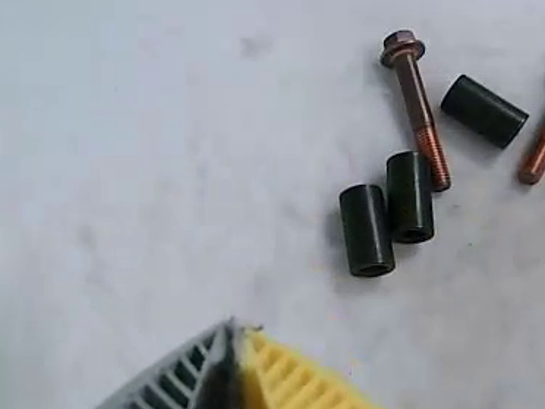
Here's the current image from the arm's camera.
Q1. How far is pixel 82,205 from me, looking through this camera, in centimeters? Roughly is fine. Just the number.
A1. 27

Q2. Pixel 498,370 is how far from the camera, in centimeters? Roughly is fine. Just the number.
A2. 25

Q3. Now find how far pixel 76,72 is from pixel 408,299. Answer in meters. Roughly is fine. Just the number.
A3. 0.18

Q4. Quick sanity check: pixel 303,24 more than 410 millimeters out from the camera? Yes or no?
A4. No

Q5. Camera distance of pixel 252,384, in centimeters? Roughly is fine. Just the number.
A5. 11

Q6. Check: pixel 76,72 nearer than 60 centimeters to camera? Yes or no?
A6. Yes

